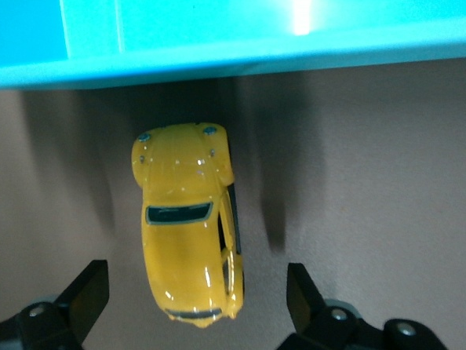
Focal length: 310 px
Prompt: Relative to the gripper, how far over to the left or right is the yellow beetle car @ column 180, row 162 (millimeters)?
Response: 6 mm left

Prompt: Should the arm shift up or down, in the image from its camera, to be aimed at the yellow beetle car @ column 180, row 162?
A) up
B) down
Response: A) up

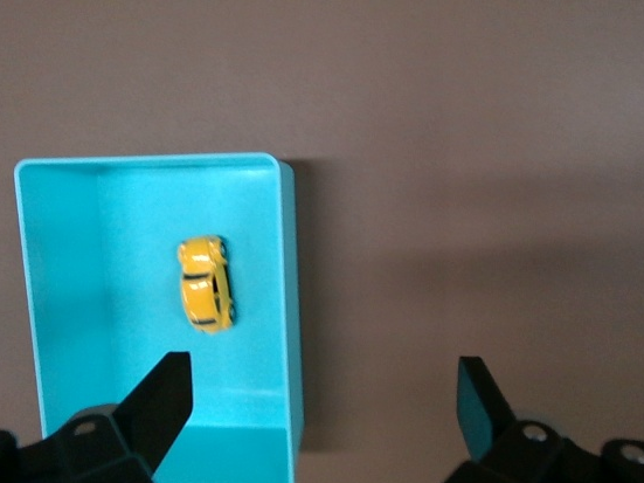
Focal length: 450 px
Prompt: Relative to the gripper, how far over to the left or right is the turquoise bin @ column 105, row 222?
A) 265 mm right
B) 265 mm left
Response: B) 265 mm left

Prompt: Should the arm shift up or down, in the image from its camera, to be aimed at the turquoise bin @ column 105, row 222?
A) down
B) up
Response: B) up

